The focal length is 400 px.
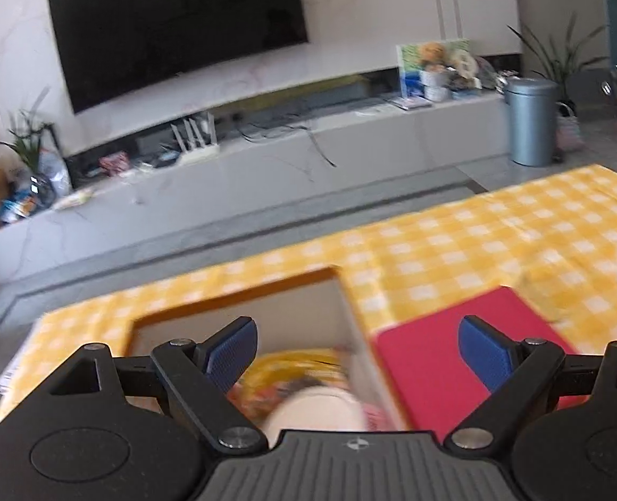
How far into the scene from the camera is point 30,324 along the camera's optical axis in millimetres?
1366

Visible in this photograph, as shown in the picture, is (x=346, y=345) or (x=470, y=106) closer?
(x=346, y=345)

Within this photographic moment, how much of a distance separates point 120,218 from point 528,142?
1.871 metres

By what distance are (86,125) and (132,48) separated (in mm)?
479

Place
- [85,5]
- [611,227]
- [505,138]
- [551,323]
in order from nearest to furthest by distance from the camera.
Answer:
[551,323] → [611,227] → [85,5] → [505,138]

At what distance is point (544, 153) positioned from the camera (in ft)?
4.991

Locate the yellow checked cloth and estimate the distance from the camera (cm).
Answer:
(541, 235), 48.8 cm

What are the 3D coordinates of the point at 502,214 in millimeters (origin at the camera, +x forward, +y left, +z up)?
(559, -296, 54)

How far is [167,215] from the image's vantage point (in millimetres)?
1706

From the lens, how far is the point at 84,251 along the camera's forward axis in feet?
5.732

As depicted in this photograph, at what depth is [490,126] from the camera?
164.5 cm

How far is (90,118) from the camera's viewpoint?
1.681m

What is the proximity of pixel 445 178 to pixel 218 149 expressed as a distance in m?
0.988

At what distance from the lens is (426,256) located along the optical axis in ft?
1.690

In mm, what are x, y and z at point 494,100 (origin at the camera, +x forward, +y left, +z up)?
(1591, -840, 688)

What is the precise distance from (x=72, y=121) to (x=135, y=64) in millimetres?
487

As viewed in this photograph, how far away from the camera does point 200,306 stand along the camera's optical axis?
354 mm

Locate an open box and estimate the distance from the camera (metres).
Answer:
(241,298), 0.353 metres

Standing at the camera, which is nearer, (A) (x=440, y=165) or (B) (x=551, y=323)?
(B) (x=551, y=323)
